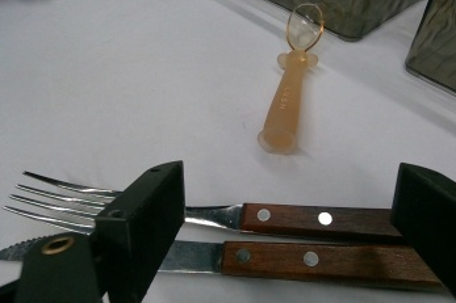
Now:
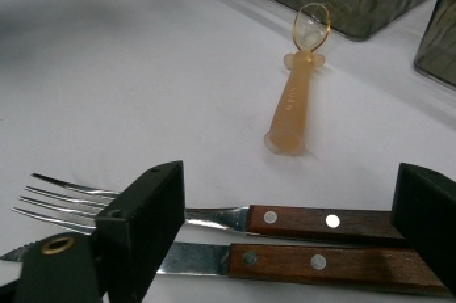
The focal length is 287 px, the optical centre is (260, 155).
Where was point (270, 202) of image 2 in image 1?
[263, 200]
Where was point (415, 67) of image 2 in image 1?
[407, 68]
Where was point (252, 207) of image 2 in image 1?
[246, 205]
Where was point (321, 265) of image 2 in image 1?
[313, 262]
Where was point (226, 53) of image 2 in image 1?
[220, 52]
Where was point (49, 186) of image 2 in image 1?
[42, 185]
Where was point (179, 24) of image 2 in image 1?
[173, 22]
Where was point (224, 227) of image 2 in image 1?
[217, 225]
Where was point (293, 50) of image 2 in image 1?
[287, 50]
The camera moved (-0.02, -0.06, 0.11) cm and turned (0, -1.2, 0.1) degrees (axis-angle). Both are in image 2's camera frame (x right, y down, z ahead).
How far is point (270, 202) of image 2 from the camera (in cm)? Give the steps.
Match in image 1: (263, 200)
Lens distortion: small
With the camera's turn undone = (263, 200) rotated by (0, 1.2, -0.1) degrees = (269, 200)
Parallax in y = 200 - 202 = -2 px, too small to triangulate
Estimated depth ≈ 13.8 cm
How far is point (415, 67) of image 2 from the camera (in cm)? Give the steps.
Match in image 1: (407, 68)
Lens distortion: small
With the camera's turn undone = (407, 68) rotated by (0, 1.2, -0.1) degrees = (415, 67)
Parallax in x = 415 - 415 = 0 px, too small to triangulate
Estimated depth ≈ 18.6 cm
